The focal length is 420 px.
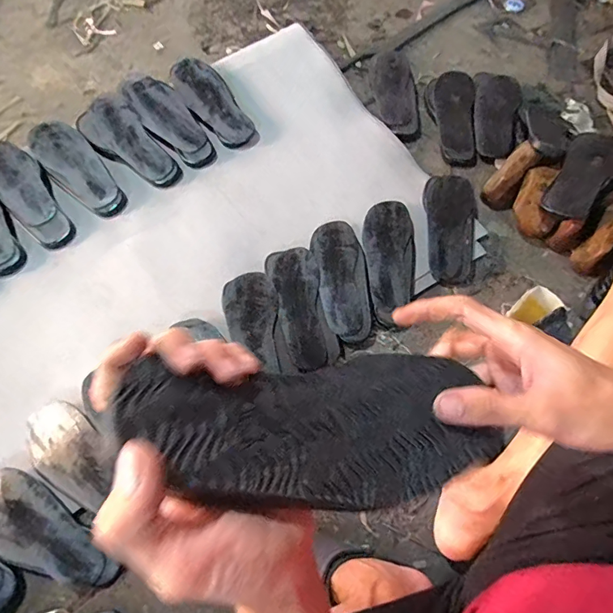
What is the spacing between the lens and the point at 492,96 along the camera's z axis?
3.206 ft

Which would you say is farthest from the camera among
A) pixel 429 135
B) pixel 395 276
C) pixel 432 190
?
pixel 429 135

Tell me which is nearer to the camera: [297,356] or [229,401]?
[229,401]

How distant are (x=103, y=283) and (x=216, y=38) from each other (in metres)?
0.725

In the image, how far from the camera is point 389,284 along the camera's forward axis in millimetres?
768

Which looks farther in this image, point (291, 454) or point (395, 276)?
point (395, 276)

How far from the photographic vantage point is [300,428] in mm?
251

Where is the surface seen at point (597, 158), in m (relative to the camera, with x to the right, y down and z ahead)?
(0.571, -0.291, 0.834)

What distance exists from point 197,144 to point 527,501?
86.4 cm

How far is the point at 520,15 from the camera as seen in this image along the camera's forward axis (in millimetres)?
1127

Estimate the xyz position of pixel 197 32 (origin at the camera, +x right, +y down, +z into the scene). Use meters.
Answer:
(-0.281, -0.707, 1.093)

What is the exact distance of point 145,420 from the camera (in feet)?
0.644

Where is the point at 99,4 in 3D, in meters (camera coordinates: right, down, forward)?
(-0.555, -0.809, 1.139)

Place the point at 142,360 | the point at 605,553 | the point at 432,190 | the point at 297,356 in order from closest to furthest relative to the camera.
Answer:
1. the point at 142,360
2. the point at 605,553
3. the point at 297,356
4. the point at 432,190

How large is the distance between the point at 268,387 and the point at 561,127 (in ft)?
3.299

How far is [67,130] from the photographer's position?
0.891 meters

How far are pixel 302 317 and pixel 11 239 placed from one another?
583 mm

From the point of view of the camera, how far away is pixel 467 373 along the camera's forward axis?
317 millimetres

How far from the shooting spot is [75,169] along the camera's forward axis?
0.859 meters

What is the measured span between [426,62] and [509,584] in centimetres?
109.4

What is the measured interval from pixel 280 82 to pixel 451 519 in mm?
919

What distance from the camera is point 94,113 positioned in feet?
2.979

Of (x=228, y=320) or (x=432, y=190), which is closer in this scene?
(x=228, y=320)
